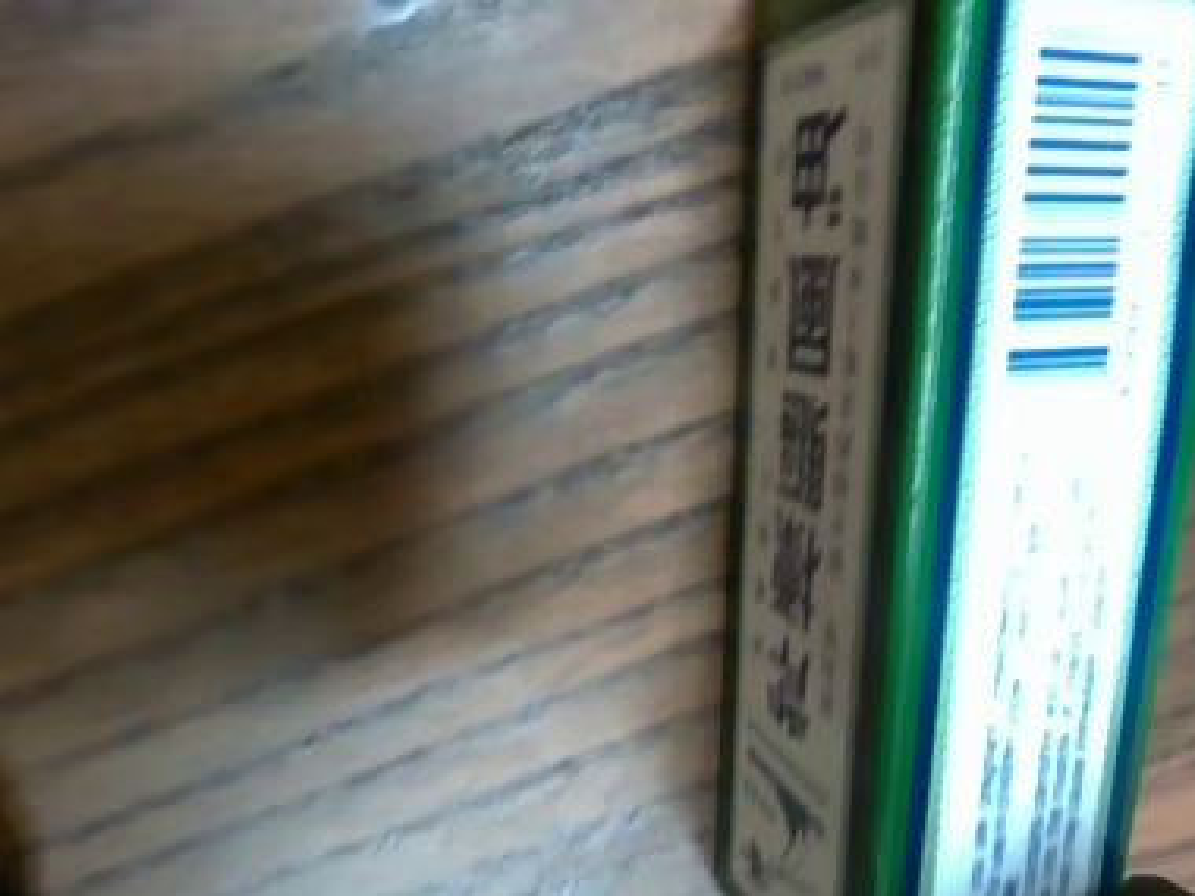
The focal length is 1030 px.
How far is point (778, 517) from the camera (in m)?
0.10
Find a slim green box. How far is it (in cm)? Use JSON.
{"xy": [998, 136], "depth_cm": 6.9}
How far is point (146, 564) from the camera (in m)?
0.09
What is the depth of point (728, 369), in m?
0.10
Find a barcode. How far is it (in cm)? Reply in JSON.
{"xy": [1089, 80], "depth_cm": 6.9}
